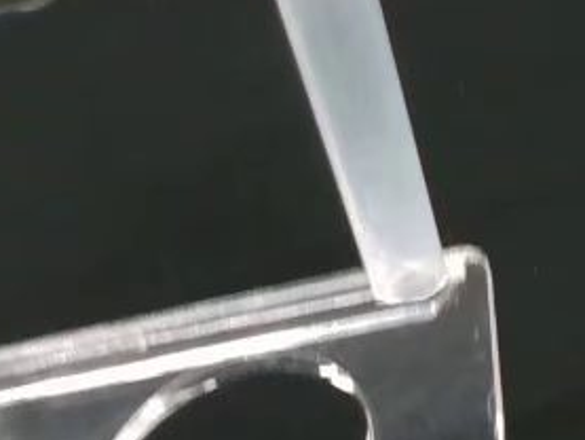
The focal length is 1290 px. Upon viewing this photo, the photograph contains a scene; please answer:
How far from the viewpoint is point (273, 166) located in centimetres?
59.1

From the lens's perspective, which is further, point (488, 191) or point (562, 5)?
point (562, 5)

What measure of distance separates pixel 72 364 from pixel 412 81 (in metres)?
0.400

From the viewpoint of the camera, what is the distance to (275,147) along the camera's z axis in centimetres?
60.3

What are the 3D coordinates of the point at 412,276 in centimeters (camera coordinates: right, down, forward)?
(2.0, 0.9, 20.9)

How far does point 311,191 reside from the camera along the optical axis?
566 millimetres

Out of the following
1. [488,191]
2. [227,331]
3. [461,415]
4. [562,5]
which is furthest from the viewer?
[562,5]

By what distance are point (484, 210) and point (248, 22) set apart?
9.18 inches

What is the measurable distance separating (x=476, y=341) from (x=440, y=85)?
0.407m

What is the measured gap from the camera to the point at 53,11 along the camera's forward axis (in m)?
0.790

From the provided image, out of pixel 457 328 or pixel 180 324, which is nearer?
pixel 457 328

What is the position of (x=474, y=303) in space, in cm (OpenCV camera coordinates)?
(2.9, 1.3, 20.4)

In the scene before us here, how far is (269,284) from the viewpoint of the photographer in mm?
526

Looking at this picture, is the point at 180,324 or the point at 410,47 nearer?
the point at 180,324

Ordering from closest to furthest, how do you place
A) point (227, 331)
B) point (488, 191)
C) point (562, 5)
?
point (227, 331)
point (488, 191)
point (562, 5)

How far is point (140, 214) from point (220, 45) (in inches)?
5.30

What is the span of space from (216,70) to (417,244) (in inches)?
18.78

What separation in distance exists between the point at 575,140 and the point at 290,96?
158mm

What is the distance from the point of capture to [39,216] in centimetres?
62.5

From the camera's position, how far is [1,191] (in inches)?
25.72

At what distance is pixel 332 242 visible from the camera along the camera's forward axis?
53.4 cm

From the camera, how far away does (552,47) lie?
588 mm

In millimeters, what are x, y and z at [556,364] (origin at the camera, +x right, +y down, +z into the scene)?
(91, 50, 441)
